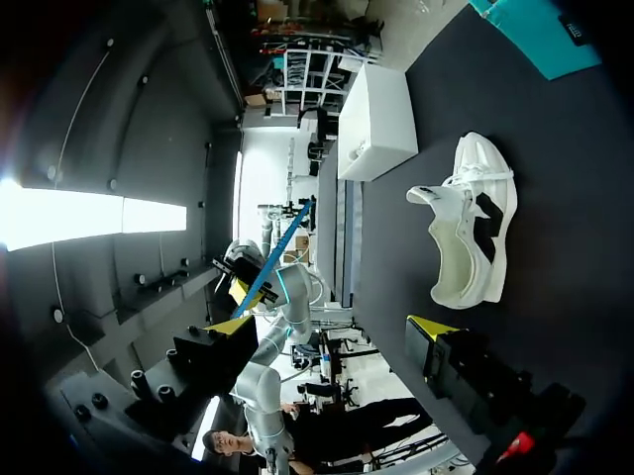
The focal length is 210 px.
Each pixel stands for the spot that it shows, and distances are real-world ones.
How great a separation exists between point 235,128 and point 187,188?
2.021m

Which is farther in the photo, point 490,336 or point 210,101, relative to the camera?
point 210,101

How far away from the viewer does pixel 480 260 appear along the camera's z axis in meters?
0.233

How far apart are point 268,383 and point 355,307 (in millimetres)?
698

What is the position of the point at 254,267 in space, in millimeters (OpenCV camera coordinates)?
(-142, 44, 360)

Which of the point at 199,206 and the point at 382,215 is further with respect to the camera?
the point at 199,206

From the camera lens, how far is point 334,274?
161.1 cm

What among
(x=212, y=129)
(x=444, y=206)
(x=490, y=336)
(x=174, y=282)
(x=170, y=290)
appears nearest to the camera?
(x=444, y=206)

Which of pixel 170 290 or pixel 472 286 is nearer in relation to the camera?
pixel 472 286

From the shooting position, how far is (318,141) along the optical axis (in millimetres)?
3221

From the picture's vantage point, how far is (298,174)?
444.3 centimetres

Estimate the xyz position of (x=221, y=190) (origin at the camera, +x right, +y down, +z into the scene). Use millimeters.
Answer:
(-2672, -1288, 4413)

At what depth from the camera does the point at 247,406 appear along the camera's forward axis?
1.386ft

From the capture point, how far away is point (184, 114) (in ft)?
8.633

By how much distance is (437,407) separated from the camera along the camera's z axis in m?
0.339

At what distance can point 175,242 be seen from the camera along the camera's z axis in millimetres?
3140

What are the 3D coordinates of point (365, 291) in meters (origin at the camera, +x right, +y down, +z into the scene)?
(0.152, 0.220, 0.930)

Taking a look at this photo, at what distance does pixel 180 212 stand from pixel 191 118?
2579 mm

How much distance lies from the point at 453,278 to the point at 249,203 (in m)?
4.983

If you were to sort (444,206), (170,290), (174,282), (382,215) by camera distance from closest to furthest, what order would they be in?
(444,206)
(382,215)
(170,290)
(174,282)

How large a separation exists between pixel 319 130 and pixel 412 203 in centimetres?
323.7

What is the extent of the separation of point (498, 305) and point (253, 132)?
558.9cm

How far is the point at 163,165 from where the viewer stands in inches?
97.46
